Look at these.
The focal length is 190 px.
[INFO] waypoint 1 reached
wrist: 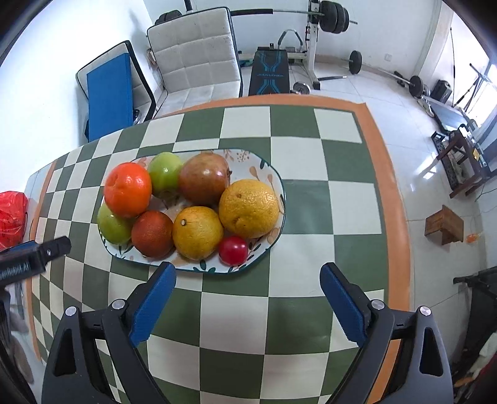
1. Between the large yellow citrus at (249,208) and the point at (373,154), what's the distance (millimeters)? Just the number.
235
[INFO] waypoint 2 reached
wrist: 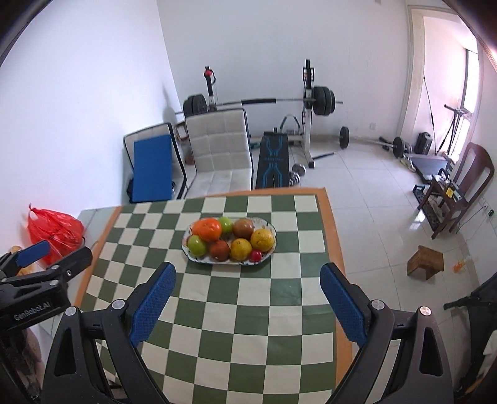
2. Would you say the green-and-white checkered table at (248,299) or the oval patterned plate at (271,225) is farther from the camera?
oval patterned plate
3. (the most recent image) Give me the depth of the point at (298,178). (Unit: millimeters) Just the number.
1677
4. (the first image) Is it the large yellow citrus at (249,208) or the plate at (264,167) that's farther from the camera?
plate
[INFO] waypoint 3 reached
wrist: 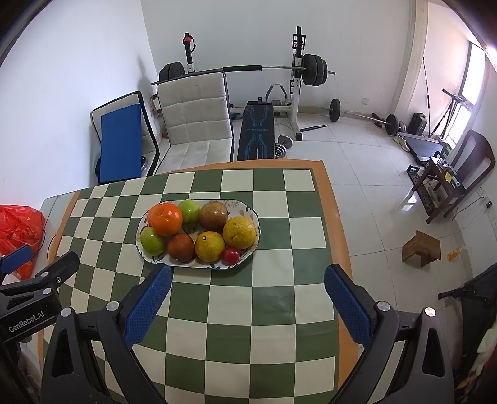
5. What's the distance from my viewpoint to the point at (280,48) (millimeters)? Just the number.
1379
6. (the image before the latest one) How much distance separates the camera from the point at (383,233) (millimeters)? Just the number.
1280
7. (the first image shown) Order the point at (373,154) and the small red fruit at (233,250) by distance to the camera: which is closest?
small red fruit at (233,250)
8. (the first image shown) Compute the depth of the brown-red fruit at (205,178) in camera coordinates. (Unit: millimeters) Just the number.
193
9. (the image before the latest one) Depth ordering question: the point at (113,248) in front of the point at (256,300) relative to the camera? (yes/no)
no
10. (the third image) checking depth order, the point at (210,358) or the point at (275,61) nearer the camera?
point at (210,358)
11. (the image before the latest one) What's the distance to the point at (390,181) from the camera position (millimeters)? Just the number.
1668
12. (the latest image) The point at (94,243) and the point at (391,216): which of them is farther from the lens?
point at (391,216)
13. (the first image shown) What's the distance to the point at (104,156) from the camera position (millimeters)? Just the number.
317
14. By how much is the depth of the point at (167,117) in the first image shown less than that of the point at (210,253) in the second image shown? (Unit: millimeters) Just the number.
167
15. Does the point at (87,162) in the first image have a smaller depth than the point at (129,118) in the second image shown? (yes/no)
yes
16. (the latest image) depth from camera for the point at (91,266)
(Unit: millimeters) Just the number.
362
